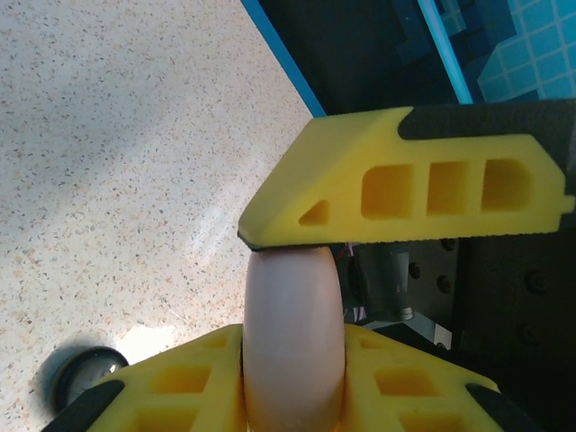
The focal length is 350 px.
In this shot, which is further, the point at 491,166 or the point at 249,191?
the point at 249,191

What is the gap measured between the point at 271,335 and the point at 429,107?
0.051 metres

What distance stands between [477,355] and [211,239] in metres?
0.269

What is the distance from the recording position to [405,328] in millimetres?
133

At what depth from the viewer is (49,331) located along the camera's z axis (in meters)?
0.223

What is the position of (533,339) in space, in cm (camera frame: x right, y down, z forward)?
(6.9, 3.5, 9.8)

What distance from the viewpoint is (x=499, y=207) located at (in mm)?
71

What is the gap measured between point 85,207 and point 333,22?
461 mm

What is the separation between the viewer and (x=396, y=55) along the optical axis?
540mm

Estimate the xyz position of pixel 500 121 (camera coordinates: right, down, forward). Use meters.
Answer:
(0.039, -0.017, 0.064)

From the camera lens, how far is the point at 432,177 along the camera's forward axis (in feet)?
0.230

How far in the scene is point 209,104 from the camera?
0.394 metres

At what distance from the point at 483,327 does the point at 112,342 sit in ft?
0.792

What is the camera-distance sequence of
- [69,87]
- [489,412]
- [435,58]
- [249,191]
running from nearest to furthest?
[489,412]
[69,87]
[249,191]
[435,58]

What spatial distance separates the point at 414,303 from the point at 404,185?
3.68 inches

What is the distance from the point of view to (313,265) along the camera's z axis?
0.070 m

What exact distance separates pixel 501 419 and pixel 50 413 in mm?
256

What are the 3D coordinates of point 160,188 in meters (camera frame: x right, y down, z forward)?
(-0.115, -0.024, 0.316)

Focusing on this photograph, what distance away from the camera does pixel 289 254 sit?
7.0 centimetres

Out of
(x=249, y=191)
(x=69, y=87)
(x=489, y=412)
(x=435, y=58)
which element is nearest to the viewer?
(x=489, y=412)

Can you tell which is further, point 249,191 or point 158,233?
point 249,191

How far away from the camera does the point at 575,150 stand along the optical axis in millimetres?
66

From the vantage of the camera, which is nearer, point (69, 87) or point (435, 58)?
point (69, 87)
